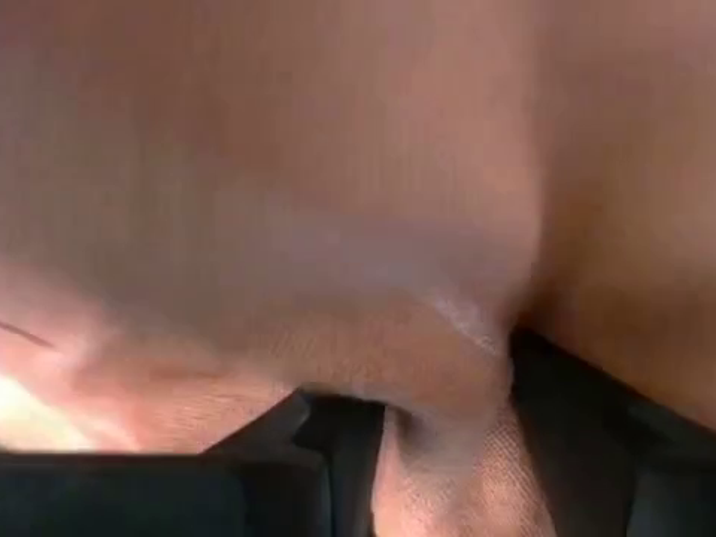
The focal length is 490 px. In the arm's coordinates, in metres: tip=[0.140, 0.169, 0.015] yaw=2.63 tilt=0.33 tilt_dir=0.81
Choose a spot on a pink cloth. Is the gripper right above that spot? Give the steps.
Pink cloth: at (440, 403)
Where the gripper would land: (455, 351)
Error right in the image ≈ -0.003 m
Error up in the image ≈ -0.003 m
Image right, in the arm's axes = (cos(yaw), sin(yaw)) = (cos(2.63), sin(2.63)) = (-0.872, 0.490)
Image up, in the arm's axes = (-sin(yaw), cos(yaw)) = (-0.490, -0.872)
Move = error right × image right + error up × image up = -0.003 × (-0.872, 0.490) + (-0.003) × (-0.490, -0.872) = (0.004, 0.001) m
Goal = tip + move = (0.140, 0.169) + (0.004, 0.001) = (0.144, 0.170) m
Distance to move = √(0.004² + 0.001²) = 0.004 m
Lined up (within 0.02 m)? 0.004 < 0.02, so yes
